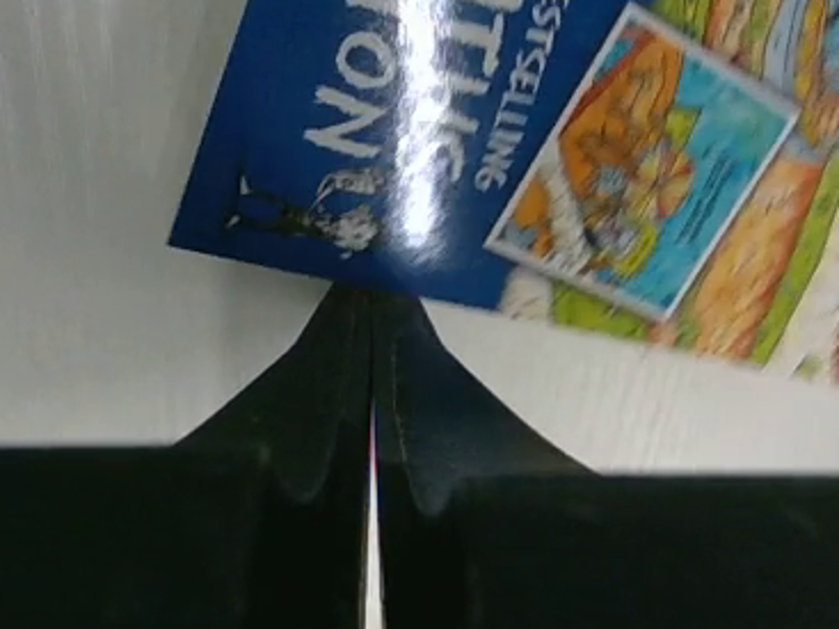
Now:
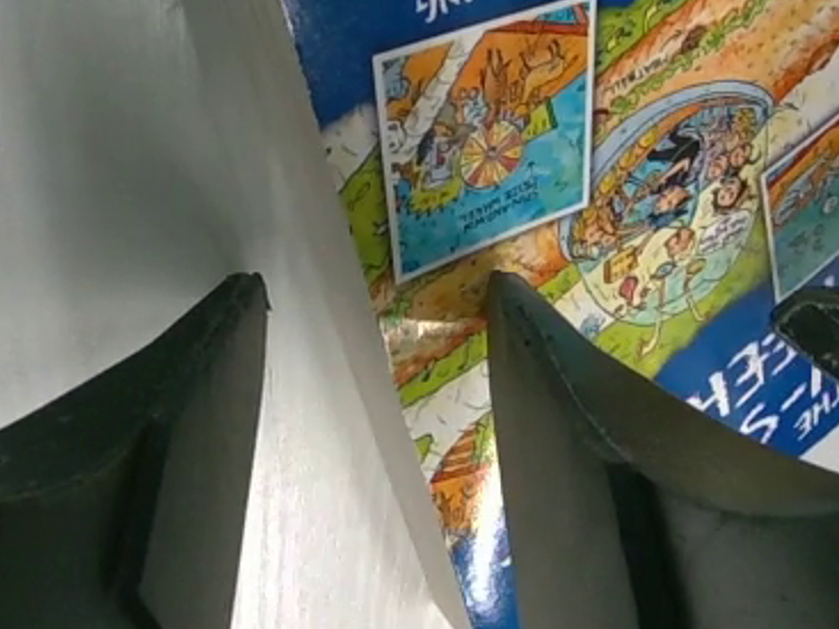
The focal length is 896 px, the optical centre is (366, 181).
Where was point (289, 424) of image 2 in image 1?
hidden
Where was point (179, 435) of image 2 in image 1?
on the gripper
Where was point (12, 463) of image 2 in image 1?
on the gripper
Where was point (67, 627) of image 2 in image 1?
on the gripper
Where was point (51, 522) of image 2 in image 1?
on the gripper
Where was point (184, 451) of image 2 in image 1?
on the gripper
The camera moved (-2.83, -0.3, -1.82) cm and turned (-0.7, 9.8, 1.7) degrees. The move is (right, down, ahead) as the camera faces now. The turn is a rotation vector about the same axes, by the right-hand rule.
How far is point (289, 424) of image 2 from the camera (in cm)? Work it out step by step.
Match in image 1: hidden, so can't triangulate
Depth by eye ≈ 17.1 cm
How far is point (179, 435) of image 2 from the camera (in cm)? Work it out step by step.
Match in image 1: it moves with the camera, so can't triangulate
Depth by eye ≈ 8.8 cm
